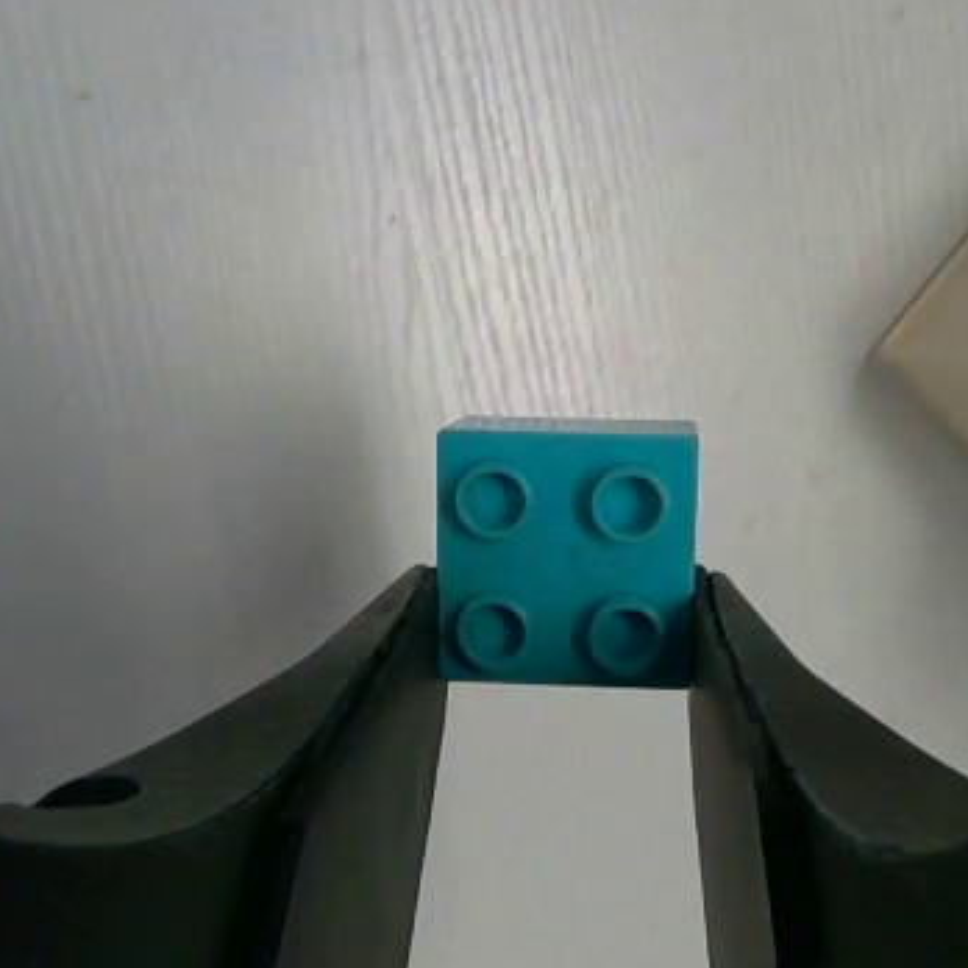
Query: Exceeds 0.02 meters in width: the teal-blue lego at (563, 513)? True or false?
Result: True.
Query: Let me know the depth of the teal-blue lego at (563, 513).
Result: 0.132 meters.
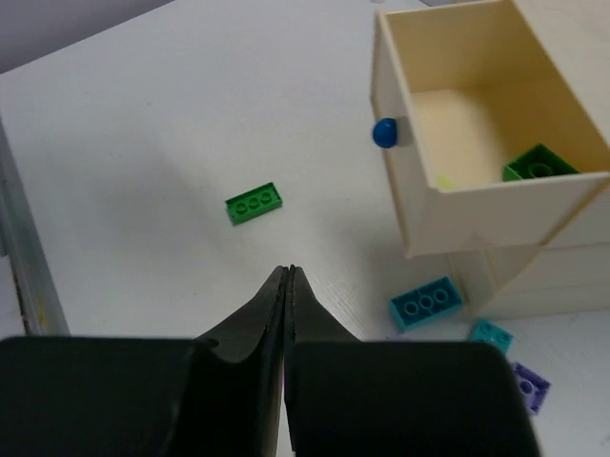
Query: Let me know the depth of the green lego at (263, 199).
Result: 0.451 meters.
